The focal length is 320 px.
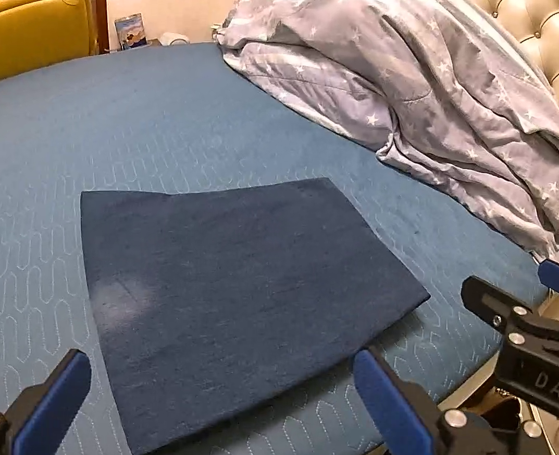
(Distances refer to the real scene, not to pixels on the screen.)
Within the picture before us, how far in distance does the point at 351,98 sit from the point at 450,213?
33.0 cm

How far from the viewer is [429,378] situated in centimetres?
28.0

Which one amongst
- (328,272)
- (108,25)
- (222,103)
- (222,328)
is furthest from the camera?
(108,25)

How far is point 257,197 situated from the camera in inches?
16.35

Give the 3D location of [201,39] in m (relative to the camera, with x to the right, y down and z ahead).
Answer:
(-0.517, -1.428, 2.071)

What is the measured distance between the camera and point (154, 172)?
1.539 ft

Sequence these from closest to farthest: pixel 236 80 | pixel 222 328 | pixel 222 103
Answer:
pixel 222 328, pixel 222 103, pixel 236 80

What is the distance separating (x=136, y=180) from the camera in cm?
44.4

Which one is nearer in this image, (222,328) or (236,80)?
(222,328)

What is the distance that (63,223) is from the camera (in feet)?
1.131

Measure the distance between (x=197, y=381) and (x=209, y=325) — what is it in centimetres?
5.4

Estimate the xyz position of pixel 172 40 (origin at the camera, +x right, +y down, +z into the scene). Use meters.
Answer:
(-0.698, -1.369, 1.949)

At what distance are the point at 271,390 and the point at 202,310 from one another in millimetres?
96

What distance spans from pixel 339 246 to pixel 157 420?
27.3cm

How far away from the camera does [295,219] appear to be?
0.398 metres

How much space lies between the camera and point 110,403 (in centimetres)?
20.0

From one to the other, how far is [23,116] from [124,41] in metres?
1.486

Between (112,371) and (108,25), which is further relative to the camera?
(108,25)

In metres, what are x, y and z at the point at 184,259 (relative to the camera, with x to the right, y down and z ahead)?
(-0.096, 0.032, 0.315)

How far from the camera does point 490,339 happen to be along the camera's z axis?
0.335 metres

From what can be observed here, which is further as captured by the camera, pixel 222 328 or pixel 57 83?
pixel 57 83

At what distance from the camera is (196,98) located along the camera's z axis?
0.780m

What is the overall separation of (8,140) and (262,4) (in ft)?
3.093
